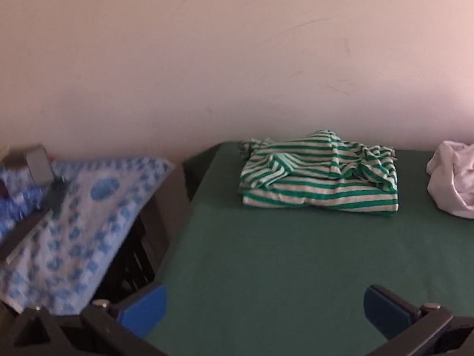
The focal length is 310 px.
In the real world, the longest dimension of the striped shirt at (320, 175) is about 25.1 cm.
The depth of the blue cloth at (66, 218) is 47.9 cm.
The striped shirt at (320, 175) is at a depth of 47.5 cm.
